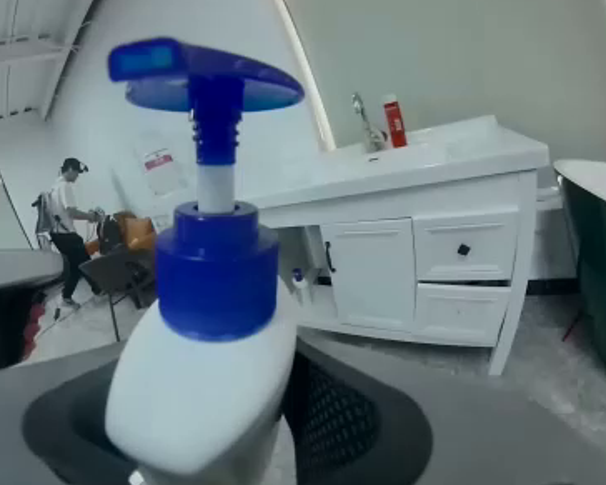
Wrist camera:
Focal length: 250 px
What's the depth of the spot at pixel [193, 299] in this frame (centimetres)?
About 6.7 cm.
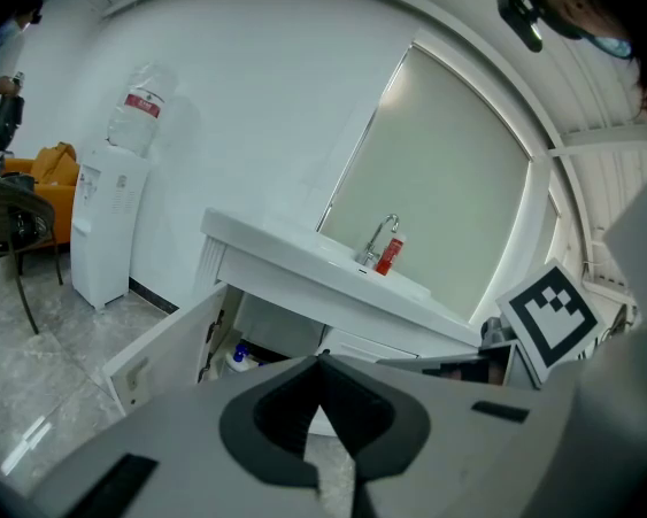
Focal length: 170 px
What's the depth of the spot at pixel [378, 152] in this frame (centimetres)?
About 89.9 cm.
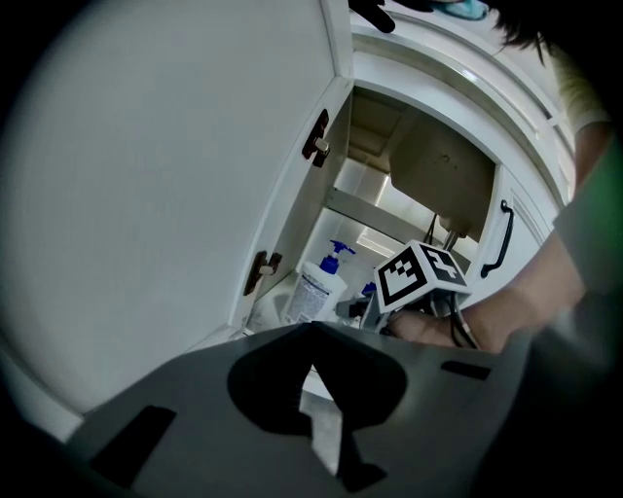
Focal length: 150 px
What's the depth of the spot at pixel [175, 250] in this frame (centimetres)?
About 6.7 cm.
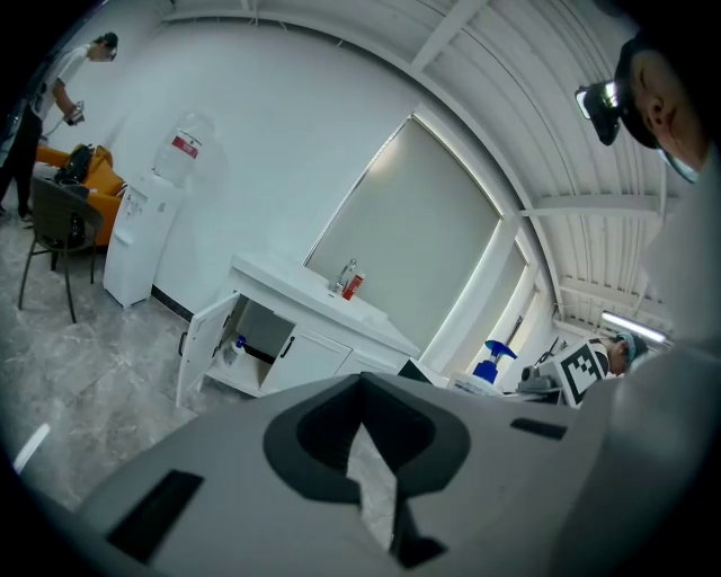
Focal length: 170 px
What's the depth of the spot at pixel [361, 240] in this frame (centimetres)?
About 130.3 cm.
